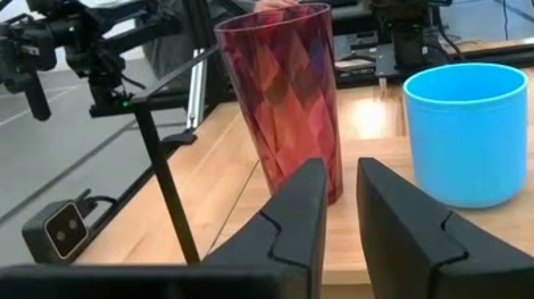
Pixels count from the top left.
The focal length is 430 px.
the cup at 463,148 lateral offset from jaws (cm): 9 to the right
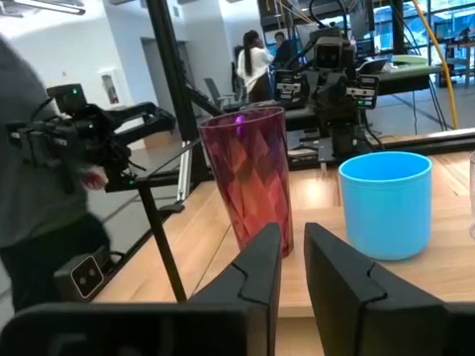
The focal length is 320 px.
the cup at 385,181 lateral offset from jaws (cm): 9 to the right
